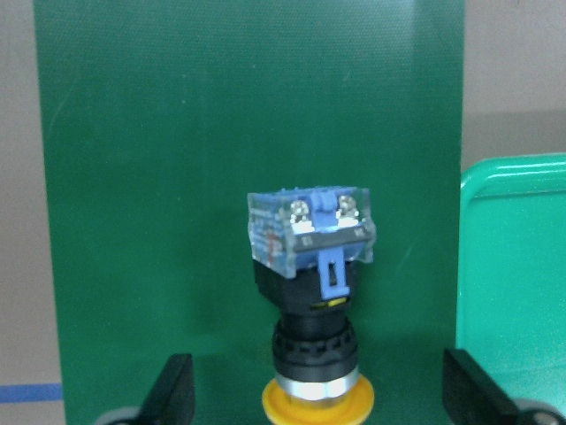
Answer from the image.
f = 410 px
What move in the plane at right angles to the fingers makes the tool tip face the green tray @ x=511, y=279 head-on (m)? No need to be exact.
right 0.12 and up 0.01

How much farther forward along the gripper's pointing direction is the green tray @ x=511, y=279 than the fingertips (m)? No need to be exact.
0.08

